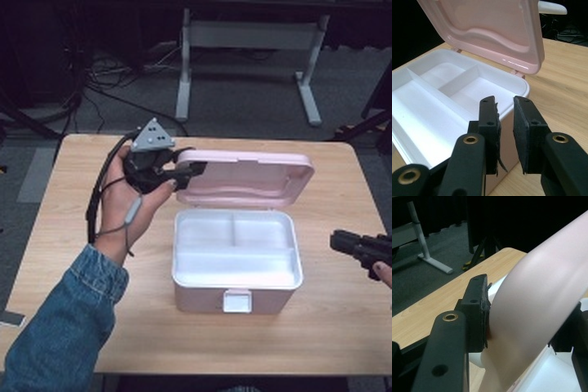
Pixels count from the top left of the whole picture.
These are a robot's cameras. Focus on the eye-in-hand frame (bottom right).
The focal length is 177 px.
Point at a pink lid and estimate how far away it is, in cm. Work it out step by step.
Position in the image: (556, 277)
Endpoints: (521, 260), (577, 302)
Apparent span = √((577 - 521)² + (302 - 260)²) = 70 px
Real span ≈ 3.0 cm
Distance = focal length × real span / apparent span = 177 × 3.0 / 70 = 7.6 cm
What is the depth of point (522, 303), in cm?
7.5
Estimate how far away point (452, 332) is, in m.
0.067
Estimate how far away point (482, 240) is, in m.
1.521
